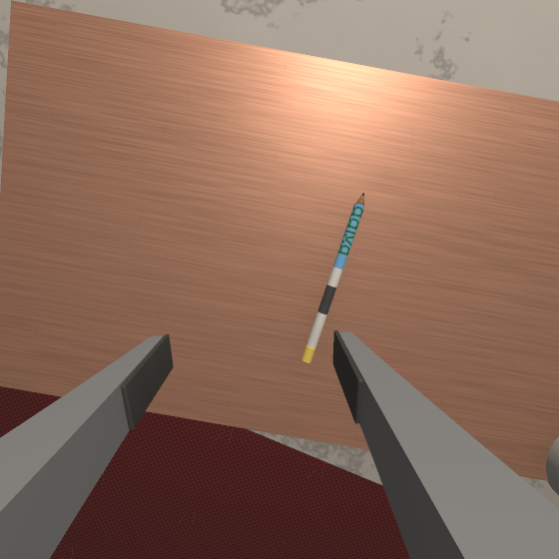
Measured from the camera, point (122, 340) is 236 millimetres away.
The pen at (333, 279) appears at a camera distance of 219 millimetres.
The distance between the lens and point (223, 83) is 211 millimetres.
